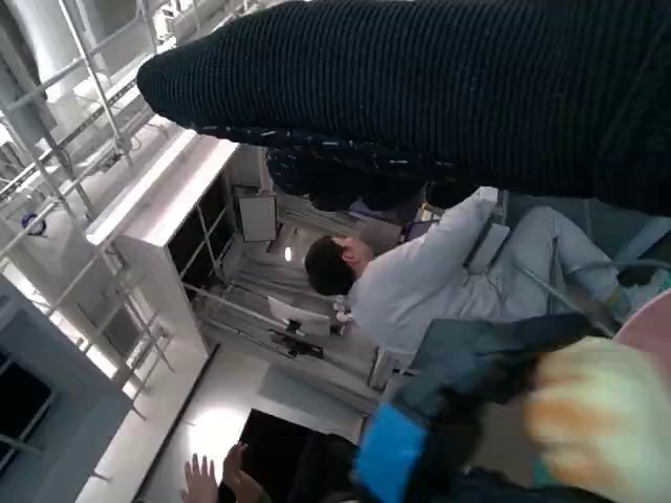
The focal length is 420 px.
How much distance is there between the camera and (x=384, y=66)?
0.104m

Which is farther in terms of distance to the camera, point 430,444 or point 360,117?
point 430,444

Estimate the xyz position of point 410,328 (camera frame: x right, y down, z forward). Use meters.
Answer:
(0.204, 0.211, 1.132)

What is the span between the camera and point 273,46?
4.36 inches

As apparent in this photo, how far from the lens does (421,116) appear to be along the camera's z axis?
0.340ft

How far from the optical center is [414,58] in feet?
0.333

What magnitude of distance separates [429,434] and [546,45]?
6.58 inches

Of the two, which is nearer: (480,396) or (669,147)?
(669,147)

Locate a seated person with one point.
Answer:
[419,293]

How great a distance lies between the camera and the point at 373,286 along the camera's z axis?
1.124 meters

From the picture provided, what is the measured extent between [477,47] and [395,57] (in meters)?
0.019

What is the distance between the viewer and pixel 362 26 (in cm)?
10.5

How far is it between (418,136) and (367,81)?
19 mm

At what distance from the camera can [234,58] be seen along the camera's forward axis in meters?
0.113

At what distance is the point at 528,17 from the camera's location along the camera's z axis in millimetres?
93

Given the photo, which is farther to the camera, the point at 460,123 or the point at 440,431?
the point at 440,431

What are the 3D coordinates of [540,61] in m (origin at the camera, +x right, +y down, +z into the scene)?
(0.045, -0.041, 0.092)
